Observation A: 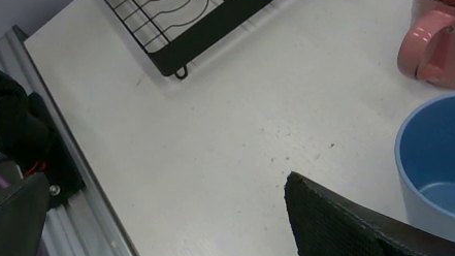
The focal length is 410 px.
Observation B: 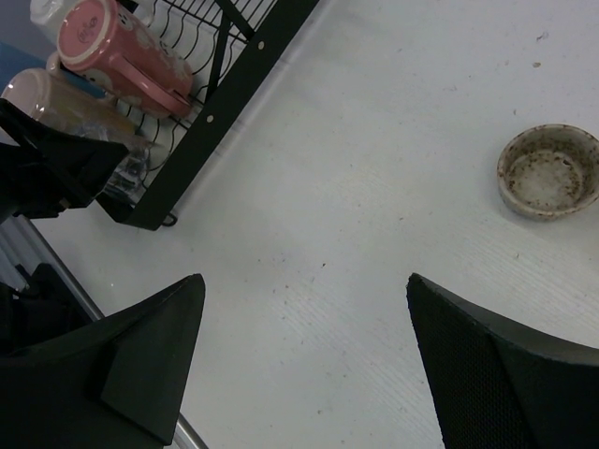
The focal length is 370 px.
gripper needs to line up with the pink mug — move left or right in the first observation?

Right.

